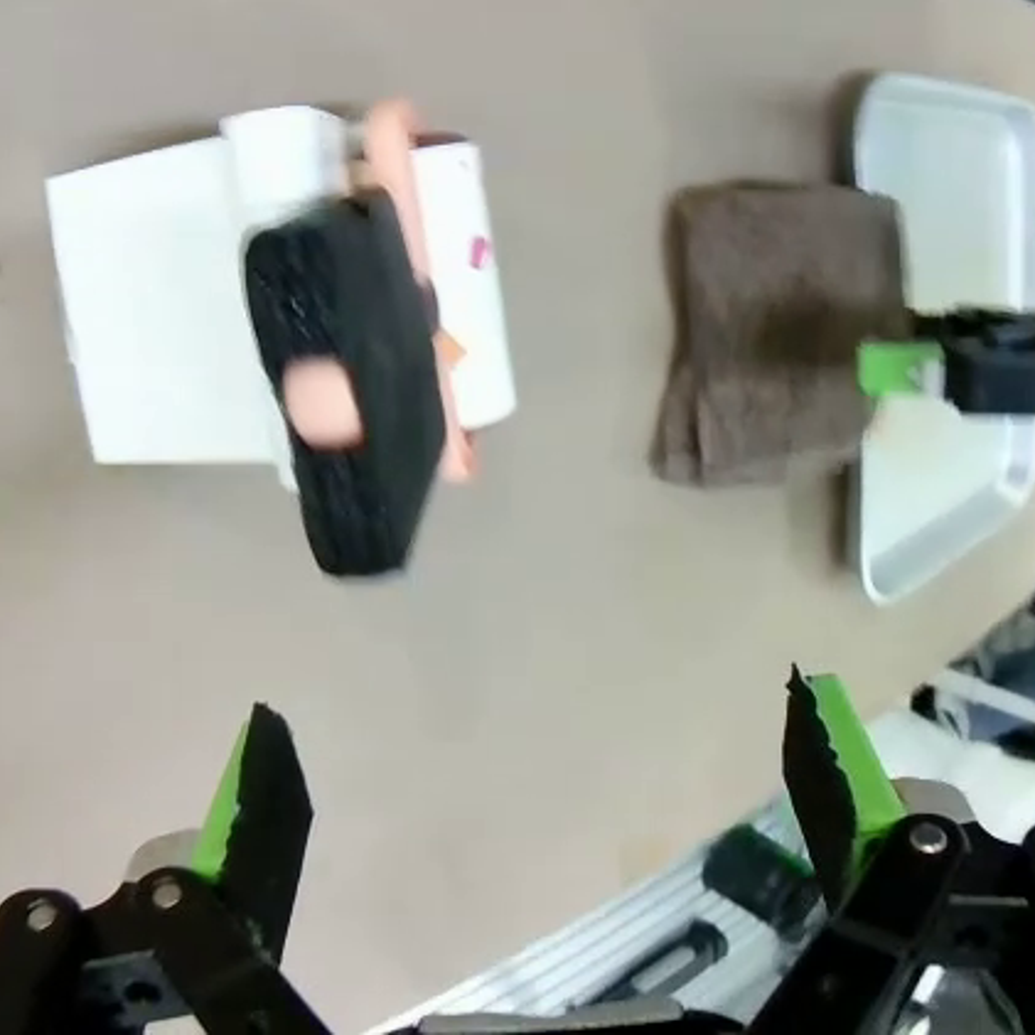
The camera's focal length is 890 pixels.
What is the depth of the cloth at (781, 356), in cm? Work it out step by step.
Real size ≈ 14.7 cm
Edge pixels: (773, 480), (794, 188)
Apparent size = √((794 − 773)² + (480 − 188)²) = 293 px
Distance from the camera = focal length × real size ÷ apparent size = 890 × 14.7 ÷ 293 = 44.7 cm
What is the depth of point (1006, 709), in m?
2.088
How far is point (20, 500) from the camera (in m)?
0.279
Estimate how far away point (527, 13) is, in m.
0.355
